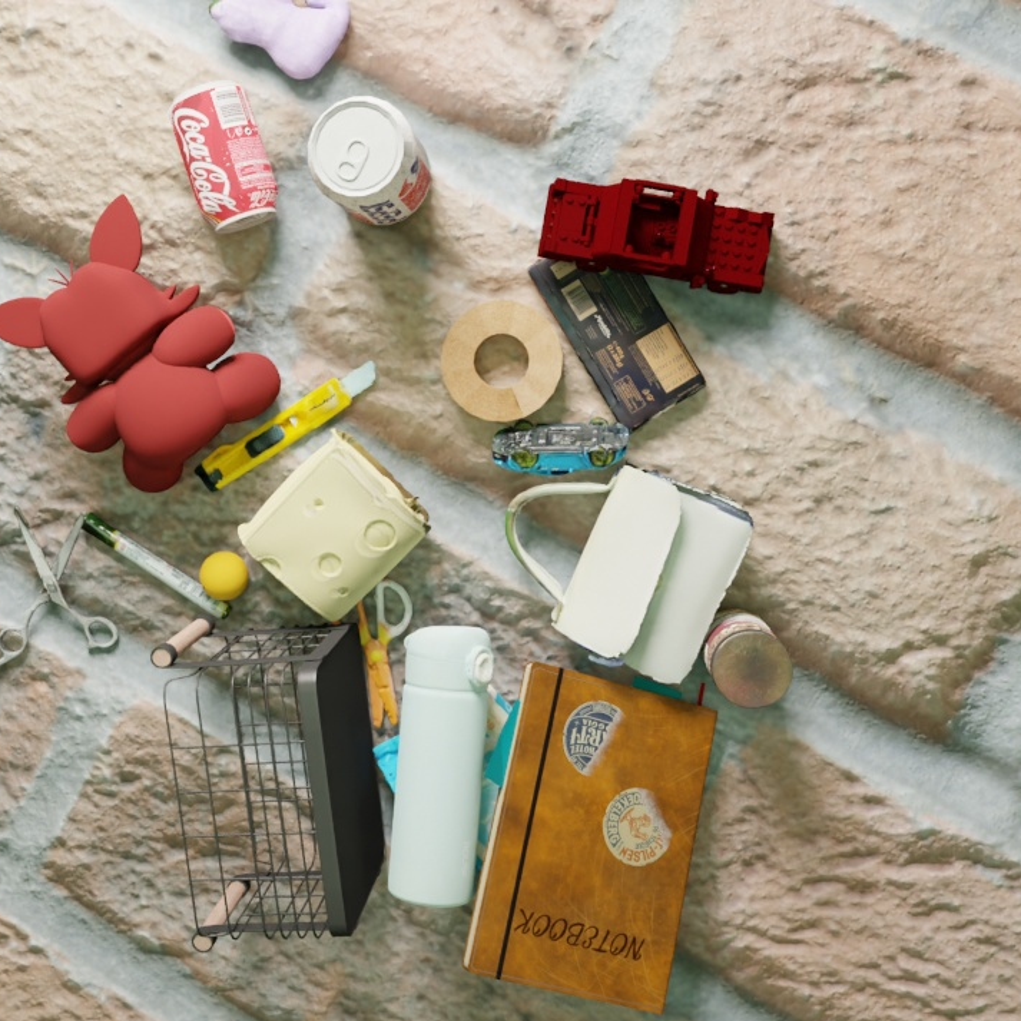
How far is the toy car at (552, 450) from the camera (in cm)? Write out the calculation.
Opposite edges: (491, 447), (628, 444)
Real size parallel to the image plane ≈ 10.6 cm
Apparent size = √((628 − 491)² + (447 − 444)²) = 137 px
Focal length ≈ 1310 px
Depth = focal length × real size ÷ apparent size = 1310 × 10.6 ÷ 137 = 101.4 cm
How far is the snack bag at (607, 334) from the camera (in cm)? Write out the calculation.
Opposite edges: (540, 258), (641, 427)
Real size parallel to the image plane ≈ 15.2 cm
Apparent size = √((641 − 540)² + (427 − 258)²) = 197 px
Depth = focal length × real size ÷ apparent size = 1310 × 15.2 ÷ 197 = 101.1 cm
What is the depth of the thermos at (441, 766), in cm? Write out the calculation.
Opposite edges: (453, 625), (432, 907)
Real size parallel to the image plane ≈ 21.5 cm
Apparent size = √((453 − 432)² + (907 − 625)²) = 283 px
Depth = focal length × real size ÷ apparent size = 1310 × 21.5 ÷ 283 = 99.5 cm
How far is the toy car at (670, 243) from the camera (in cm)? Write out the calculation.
Opposite edges: (544, 212), (769, 251)
Real size parallel to the image plane ≈ 16.9 cm
Apparent size = √((769 − 544)² + (251 − 212)²) = 228 px
Depth = focal length × real size ÷ apparent size = 1310 × 16.9 ÷ 228 = 97.1 cm
